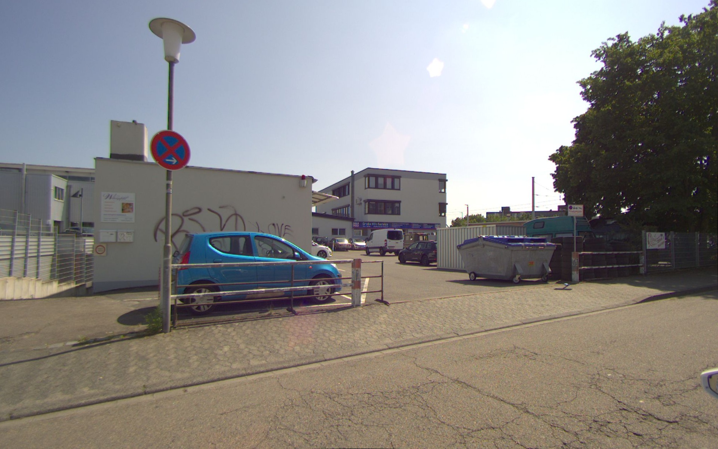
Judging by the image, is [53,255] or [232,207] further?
[53,255]

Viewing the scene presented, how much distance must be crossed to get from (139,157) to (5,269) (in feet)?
19.9

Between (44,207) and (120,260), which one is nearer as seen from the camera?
(120,260)

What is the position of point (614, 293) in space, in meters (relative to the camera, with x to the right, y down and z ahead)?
(6.50, 1.64, 9.47)

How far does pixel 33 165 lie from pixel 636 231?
63.0 meters

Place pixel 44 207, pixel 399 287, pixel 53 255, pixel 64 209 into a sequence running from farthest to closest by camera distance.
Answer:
pixel 64 209 > pixel 44 207 > pixel 53 255 > pixel 399 287

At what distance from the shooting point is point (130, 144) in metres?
10.6

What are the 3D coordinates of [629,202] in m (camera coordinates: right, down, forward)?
(14.40, -1.25, 19.80)

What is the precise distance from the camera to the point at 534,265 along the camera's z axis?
11.9 m

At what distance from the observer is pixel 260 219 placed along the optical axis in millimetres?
11605

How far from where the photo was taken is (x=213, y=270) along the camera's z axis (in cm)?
663

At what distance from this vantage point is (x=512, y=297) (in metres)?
8.57

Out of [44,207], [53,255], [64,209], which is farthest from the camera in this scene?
[64,209]

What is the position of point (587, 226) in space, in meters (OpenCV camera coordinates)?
(10.84, -0.01, 17.67)

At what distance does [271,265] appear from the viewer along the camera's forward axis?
718cm

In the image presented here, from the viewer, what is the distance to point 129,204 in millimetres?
10291

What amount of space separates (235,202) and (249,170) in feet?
3.43

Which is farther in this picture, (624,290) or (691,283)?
(691,283)

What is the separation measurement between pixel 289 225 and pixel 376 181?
40.8 m

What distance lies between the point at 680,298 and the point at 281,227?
10933 millimetres

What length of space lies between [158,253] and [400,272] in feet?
28.4

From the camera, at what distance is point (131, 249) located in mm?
10294

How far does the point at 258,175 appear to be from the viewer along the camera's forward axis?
11596 mm
